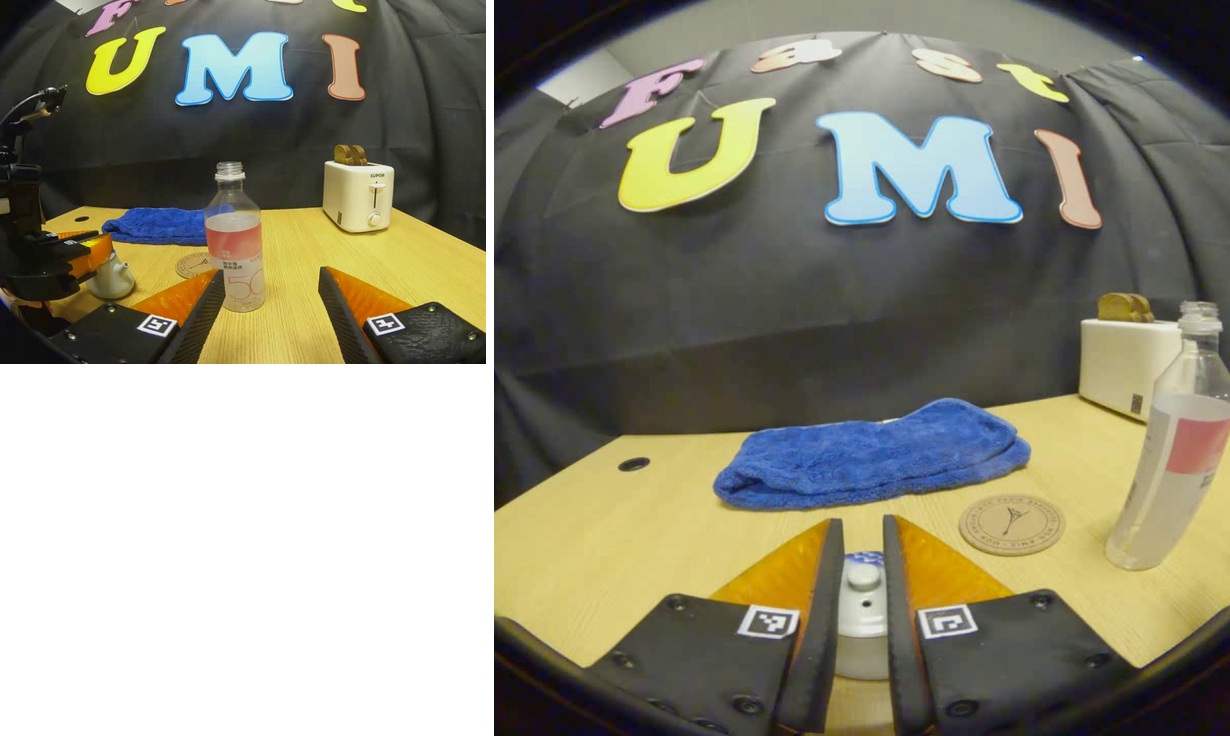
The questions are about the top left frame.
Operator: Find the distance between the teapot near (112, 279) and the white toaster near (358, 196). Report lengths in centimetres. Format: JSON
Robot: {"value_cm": 44.7}
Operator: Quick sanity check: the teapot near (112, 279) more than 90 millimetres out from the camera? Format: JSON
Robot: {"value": true}
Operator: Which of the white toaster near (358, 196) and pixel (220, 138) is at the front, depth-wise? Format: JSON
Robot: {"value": "white toaster near (358, 196)"}
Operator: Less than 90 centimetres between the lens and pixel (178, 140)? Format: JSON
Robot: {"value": true}
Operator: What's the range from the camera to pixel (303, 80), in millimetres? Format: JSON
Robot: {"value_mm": 537}
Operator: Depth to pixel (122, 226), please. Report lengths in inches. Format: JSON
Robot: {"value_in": 17.2}
